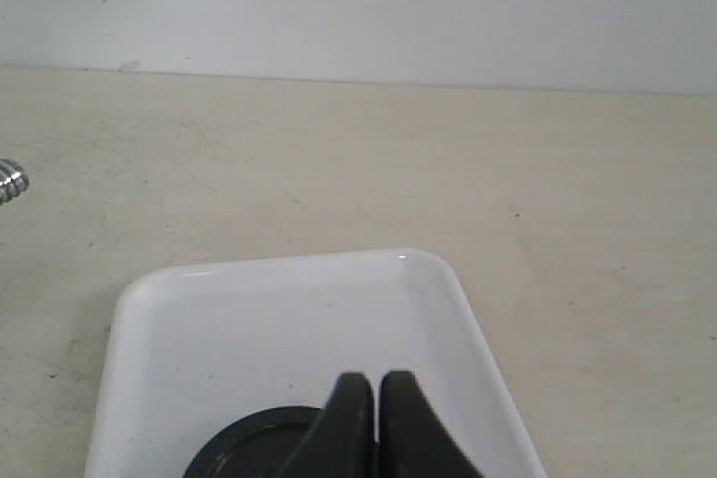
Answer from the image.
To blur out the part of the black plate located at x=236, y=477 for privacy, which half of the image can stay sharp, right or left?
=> Right.
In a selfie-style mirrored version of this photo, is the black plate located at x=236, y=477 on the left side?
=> No.
